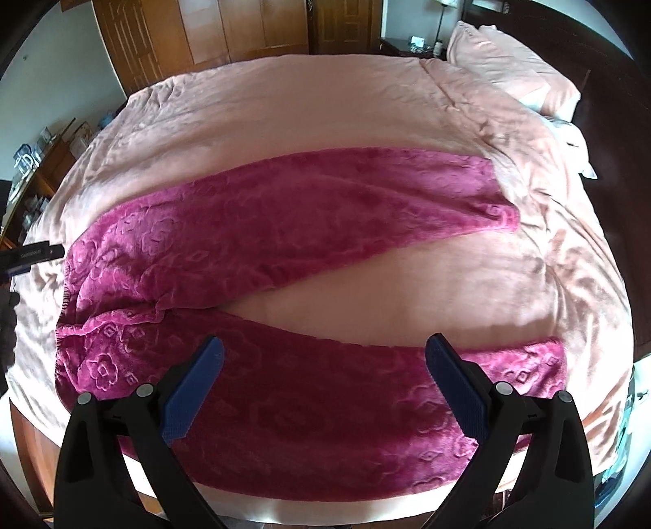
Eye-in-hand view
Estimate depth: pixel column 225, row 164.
~42.0 centimetres
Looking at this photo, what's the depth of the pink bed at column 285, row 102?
~64.2 centimetres
